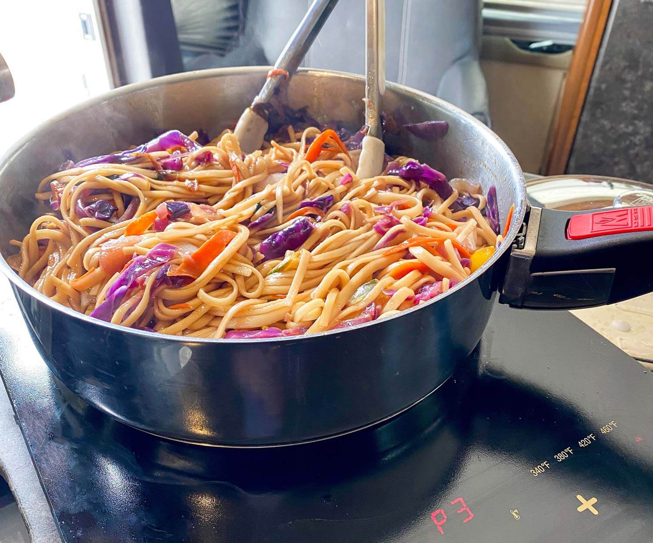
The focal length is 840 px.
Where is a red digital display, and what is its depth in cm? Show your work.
Position in the image: (442, 515)
Endpoints: (433, 521), (468, 507)
Apparent size = √((468 - 433)² + (521 - 507)²) = 38 px
True size ≈ 1.8 cm
Distance from the camera = focal length · true size / apparent size = 840 · 1.8 / 38 = 39.8 cm
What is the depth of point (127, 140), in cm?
59.9
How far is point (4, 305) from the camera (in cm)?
52.2
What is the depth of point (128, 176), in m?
0.54
